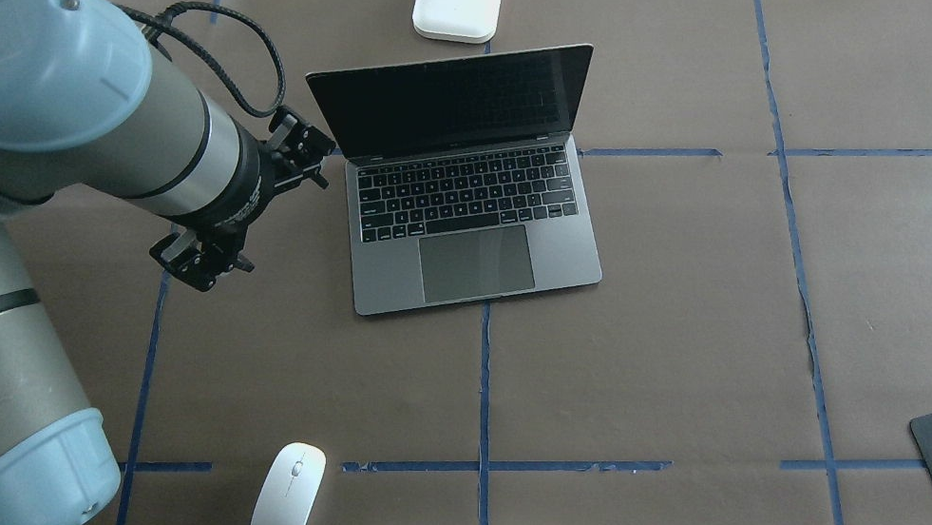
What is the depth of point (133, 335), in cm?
80.4
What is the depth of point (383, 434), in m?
0.765
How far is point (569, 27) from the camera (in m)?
0.974
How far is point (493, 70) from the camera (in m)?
0.927
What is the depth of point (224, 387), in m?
0.787
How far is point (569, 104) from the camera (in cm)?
90.5
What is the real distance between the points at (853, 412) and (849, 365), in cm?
5.4
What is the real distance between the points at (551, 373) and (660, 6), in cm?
56.5
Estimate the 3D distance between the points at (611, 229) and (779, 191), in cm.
23.4
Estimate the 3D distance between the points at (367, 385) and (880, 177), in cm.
72.2
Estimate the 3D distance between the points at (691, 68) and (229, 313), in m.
0.700
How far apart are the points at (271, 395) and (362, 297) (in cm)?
15.5
